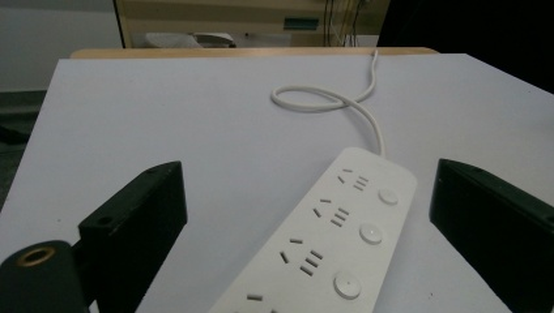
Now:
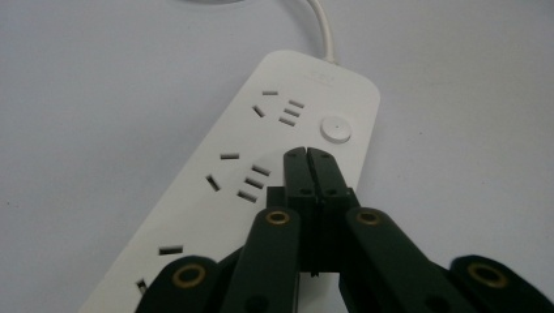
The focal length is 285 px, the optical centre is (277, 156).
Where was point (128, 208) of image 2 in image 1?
[253, 226]
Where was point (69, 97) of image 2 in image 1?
[218, 158]
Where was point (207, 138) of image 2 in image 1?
[311, 189]
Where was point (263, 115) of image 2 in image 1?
[343, 182]
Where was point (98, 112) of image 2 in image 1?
[234, 169]
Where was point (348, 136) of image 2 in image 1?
[396, 201]
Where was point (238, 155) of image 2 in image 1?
[329, 201]
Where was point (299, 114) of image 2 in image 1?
[365, 184]
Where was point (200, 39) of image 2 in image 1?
[295, 134]
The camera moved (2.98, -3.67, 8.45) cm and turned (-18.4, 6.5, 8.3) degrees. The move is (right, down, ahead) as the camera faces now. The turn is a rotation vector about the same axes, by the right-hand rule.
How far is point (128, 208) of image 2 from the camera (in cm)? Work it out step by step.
Same point in image 1: (253, 226)
Lens distortion: small
With the camera's turn undone = (253, 226) rotated by (18.4, -6.5, -8.3) degrees = (225, 139)
Disparity in x = 225 - 128 = 97 px
Pixels from centre = 225 - 277 = -52 px
Depth = (focal length * move right - pixels from centre * move ahead) / disparity = (285 * 2.98 - (-52) * 8.45) / 97 = (849.3 - (-439.4)) / 97 = 1288.7 / 97 = 13.3 cm
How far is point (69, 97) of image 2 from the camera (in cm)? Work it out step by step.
Same point in image 1: (218, 158)
Lens distortion: small
With the camera's turn undone = (218, 158) rotated by (18.4, -6.5, -8.3) degrees = (173, 74)
Disparity in x = 173 - 69 = 104 px
Pixels from centre = 173 - 277 = -104 px
Depth = (focal length * move right - pixels from centre * move ahead) / disparity = (285 * 2.98 - (-104) * 8.45) / 104 = (849.3 - (-878.8)) / 104 = 1728.1 / 104 = 16.6 cm
